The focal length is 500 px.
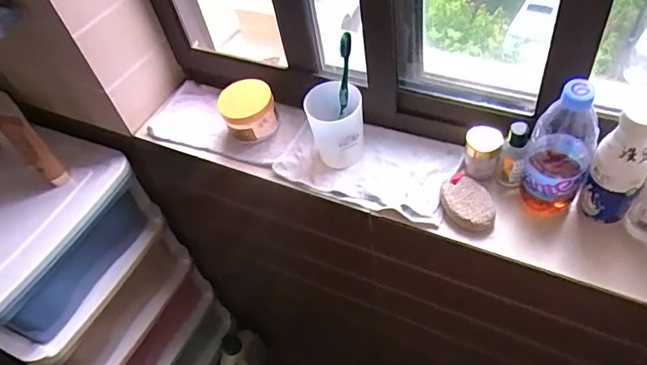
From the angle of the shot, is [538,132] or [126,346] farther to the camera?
[126,346]

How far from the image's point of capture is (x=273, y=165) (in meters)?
0.763

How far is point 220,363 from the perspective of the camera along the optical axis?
132.0 cm

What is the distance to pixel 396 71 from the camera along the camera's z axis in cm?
71.6

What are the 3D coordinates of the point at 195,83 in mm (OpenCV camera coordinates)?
(-227, -176, 901)

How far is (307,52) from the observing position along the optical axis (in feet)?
2.528

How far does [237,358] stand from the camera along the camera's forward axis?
4.413ft

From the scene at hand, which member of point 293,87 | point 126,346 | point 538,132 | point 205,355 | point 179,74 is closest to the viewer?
point 538,132

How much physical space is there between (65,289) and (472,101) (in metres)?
0.720

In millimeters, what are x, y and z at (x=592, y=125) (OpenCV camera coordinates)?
(295, -63, 533)

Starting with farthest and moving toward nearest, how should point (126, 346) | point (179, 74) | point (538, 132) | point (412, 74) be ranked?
point (126, 346), point (179, 74), point (412, 74), point (538, 132)

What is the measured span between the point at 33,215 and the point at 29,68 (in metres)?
0.247

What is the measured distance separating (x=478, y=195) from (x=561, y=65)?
187 millimetres

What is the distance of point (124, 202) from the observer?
91.7cm

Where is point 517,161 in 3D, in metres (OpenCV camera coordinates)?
(0.254, -0.028, 0.641)

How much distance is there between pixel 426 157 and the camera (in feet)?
2.439

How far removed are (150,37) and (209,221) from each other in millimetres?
386

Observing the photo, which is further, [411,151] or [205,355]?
[205,355]

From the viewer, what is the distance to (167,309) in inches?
42.79

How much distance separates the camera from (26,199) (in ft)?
2.910

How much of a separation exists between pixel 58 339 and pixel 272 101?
0.554 m
